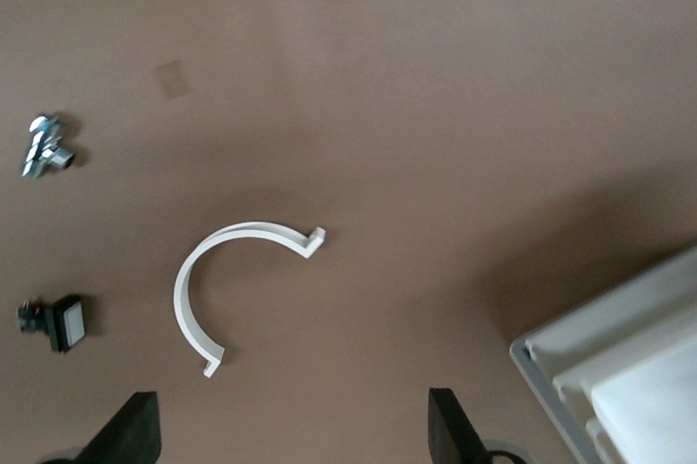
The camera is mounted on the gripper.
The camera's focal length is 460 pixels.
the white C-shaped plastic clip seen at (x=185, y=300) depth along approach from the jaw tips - 0.293 m.
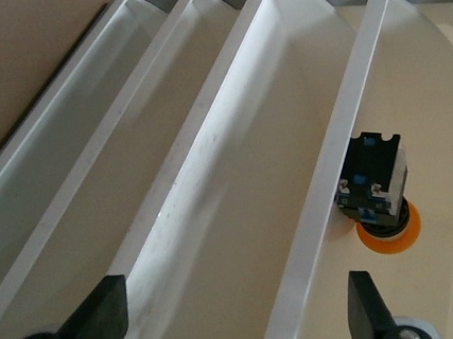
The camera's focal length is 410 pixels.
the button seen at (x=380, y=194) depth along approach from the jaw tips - 0.029 m.
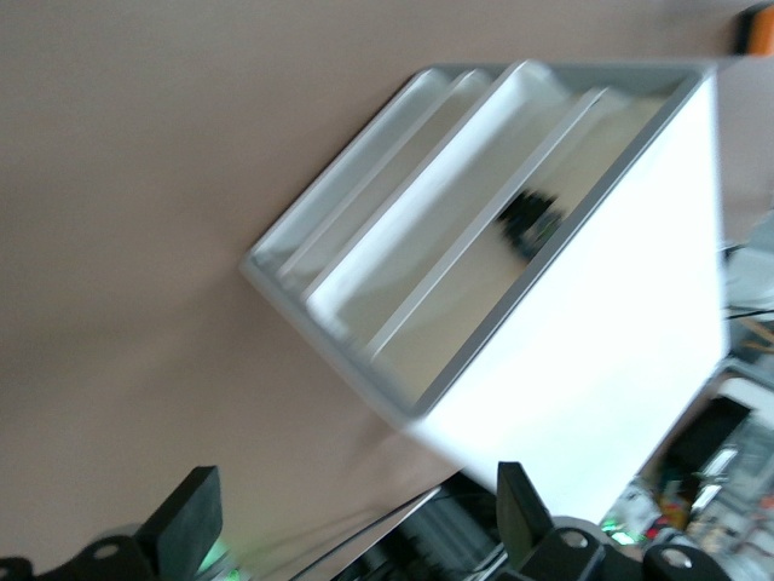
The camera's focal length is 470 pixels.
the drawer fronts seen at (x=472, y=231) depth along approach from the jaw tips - 0.158 m.
